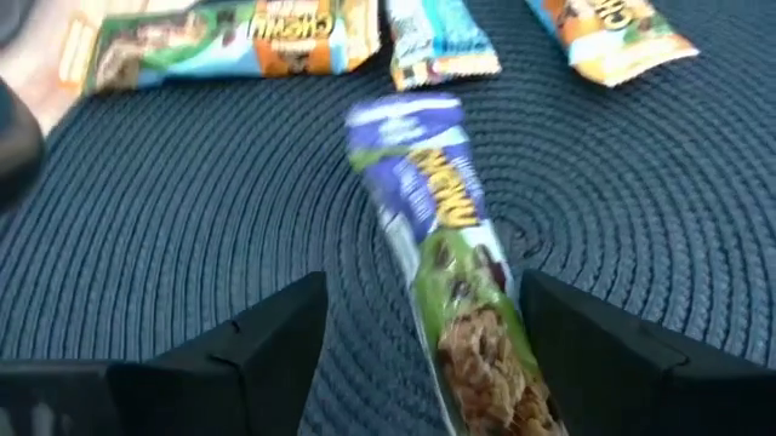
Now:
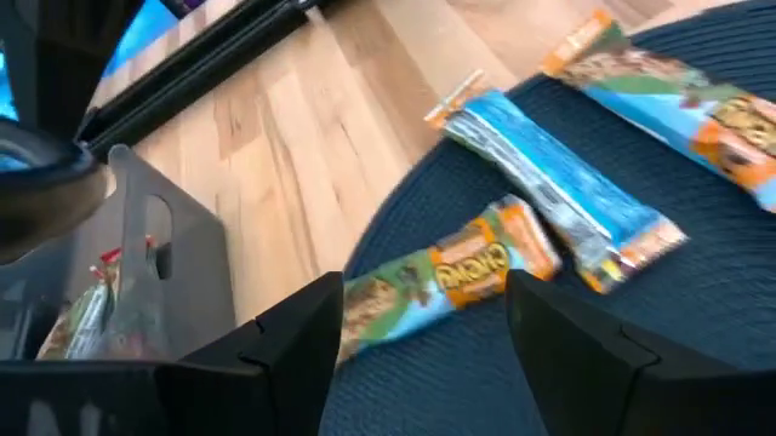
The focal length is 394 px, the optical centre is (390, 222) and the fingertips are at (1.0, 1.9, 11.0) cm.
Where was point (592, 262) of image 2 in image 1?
[405, 57]
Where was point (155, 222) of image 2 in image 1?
out of view
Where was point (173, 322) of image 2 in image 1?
out of view
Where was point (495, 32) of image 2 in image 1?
out of view
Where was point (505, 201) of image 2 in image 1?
out of view
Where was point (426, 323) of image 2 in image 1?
[225, 71]
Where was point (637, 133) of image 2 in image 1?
out of view
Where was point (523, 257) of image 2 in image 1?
[346, 32]
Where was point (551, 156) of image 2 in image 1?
out of view
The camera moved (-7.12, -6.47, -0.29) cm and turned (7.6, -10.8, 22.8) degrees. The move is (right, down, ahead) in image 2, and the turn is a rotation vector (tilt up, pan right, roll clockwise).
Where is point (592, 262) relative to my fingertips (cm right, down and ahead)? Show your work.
Match in image 1: (405, 57)
Lens distortion: small
Corrected for the turn = (405, 57) rotated by (-7.6, 10.8, -22.8) degrees = (423, 106)
Shift in x = 423 - 592 = -169 px
Pixels from centre = 423 - 390 = 33 px
Depth = (focal length × move right - pixels from centre × move ahead) / shift = (394 × (-7.12) - 33 × (-0.29)) / (-169) = (-2805.28 - (-9.57)) / (-169) = -2795.71 / (-169) = 16.5 cm
Right of the camera = (x - centre x) × depth / focal length = (592 - 390) × 16.5 / 394 = 8.5 cm
Down from the camera = (y - centre y) × depth / focal length = (262 - 222) × 16.5 / 394 = 1.7 cm
Offset = (right, down, depth) - fingertips = (8.5, 1.7, 16.5) - (1.0, 1.9, 11.0) = (7.5, -0.2, 5.5) cm
Is that point where the fingertips would close? no
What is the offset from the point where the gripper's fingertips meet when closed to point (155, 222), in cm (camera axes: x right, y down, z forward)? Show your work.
Match in image 1: out of view, so can't triangulate
Depth ≈ 22.5 cm
Right of the camera = (x - centre x) × depth / focal length = (155 - 390) × 22.5 / 394 = -13.4 cm
Down from the camera = (y - centre y) × depth / focal length = (222 - 222) × 22.5 / 394 = 0.0 cm
Offset = (right, down, depth) - fingertips = (-13.4, 0.0, 22.5) - (1.0, 1.9, 11.0) = (-14.4, -1.9, 11.5) cm
Is that point where the fingertips would close? no
